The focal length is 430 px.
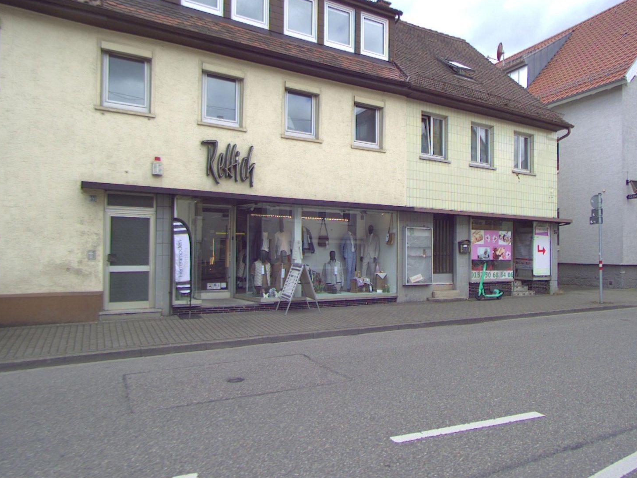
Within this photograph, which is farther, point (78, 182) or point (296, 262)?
point (296, 262)

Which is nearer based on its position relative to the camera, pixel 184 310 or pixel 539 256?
pixel 184 310

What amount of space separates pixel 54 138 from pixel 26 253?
2.15m

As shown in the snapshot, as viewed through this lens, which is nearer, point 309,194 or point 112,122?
point 112,122

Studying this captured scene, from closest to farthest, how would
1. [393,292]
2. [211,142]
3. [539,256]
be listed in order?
[211,142]
[393,292]
[539,256]

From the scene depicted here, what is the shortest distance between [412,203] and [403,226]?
2.28ft

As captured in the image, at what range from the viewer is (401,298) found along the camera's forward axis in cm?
1168

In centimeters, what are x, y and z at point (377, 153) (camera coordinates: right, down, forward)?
(165, -228, 1196)

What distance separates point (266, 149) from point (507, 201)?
8644mm

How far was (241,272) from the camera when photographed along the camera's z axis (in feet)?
39.1

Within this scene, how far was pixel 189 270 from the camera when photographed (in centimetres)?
1042

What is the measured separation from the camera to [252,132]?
33.9ft

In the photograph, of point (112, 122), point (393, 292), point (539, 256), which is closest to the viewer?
point (112, 122)

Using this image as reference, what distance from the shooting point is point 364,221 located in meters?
13.4

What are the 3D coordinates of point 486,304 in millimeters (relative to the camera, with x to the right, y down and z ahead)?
(4330, 1624, 11034)

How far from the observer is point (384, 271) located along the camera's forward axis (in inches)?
492

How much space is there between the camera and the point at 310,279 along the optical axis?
40.5 feet

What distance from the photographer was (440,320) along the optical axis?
30.2 feet

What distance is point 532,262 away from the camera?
48.9 ft

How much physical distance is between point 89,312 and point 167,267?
1.68 metres

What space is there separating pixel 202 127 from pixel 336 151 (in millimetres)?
3434

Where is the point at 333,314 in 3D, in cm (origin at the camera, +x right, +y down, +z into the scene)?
(32, 156, 928)

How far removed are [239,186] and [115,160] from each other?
264cm
